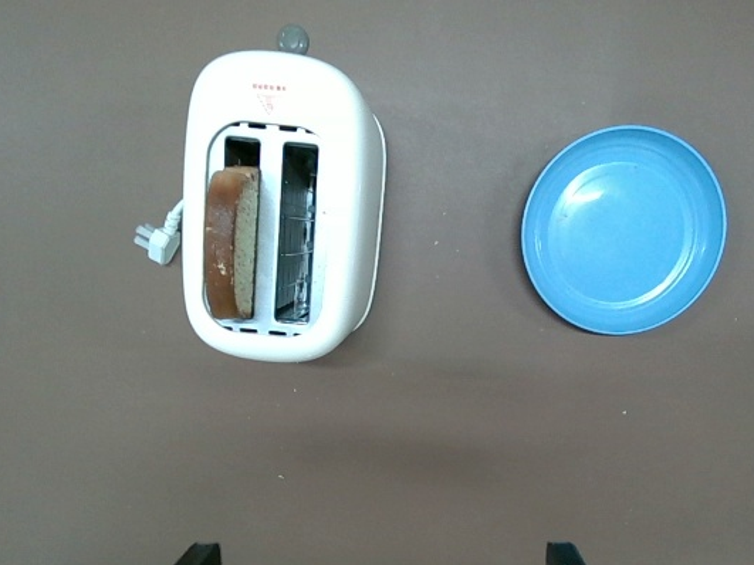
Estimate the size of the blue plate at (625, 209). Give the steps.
Actual size ≈ 19.8 cm
Edges: (624, 127), (624, 334)
Size in the image = 334 − 127 = 207 px
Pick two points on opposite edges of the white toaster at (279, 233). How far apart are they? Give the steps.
Actual size ≈ 21.5 cm
Edges: (271, 359), (292, 54)
Size in the image = √((292 − 271)² + (359 − 54)²) = 306 px
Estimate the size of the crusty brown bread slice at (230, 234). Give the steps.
Actual size ≈ 10.2 cm
Edges: (226, 319), (234, 166)
Size in the image = √((234 − 226)² + (319 − 166)²) = 153 px
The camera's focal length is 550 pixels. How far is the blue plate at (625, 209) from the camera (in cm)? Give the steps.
Depth = focal length × actual size ÷ size in the image = 550 × 19.8 ÷ 207 = 52.6 cm
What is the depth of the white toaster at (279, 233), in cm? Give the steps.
Depth = focal length × actual size ÷ size in the image = 550 × 21.5 ÷ 306 = 38.6 cm
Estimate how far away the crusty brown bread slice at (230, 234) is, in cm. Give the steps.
Depth = focal length × actual size ÷ size in the image = 550 × 10.2 ÷ 153 = 36.7 cm
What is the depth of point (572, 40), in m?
0.517
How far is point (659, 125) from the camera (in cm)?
53.2
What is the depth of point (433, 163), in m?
0.541
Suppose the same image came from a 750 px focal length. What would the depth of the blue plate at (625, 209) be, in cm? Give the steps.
Depth = focal length × actual size ÷ size in the image = 750 × 19.8 ÷ 207 = 71.7 cm
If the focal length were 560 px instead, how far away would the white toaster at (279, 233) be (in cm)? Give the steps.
Depth = focal length × actual size ÷ size in the image = 560 × 21.5 ÷ 306 = 39.3 cm
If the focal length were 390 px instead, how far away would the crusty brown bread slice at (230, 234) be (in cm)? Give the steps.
Depth = focal length × actual size ÷ size in the image = 390 × 10.2 ÷ 153 = 26.0 cm
